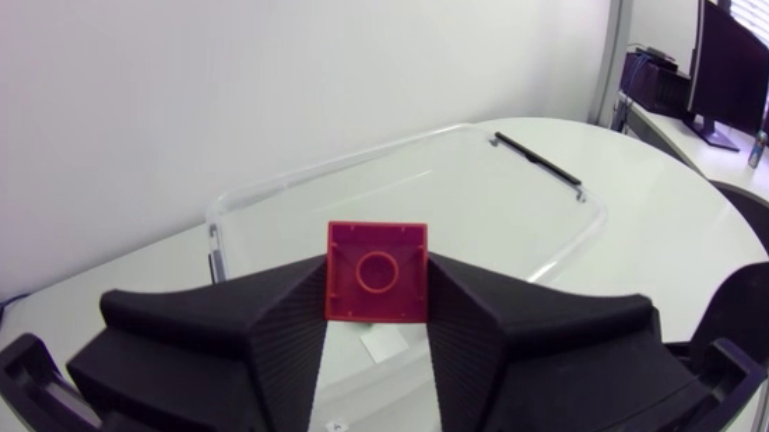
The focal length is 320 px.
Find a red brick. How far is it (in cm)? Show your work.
Position in the image: (378, 273)
Endpoints: (376, 222), (376, 322)
Size in the image = 322 - 222 = 100 px
True size ≈ 3.2 cm
Depth = focal length × true size / size in the image = 320 × 3.2 / 100 = 10.2 cm
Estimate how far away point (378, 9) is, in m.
0.488
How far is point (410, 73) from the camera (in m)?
0.593
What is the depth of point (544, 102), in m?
0.973
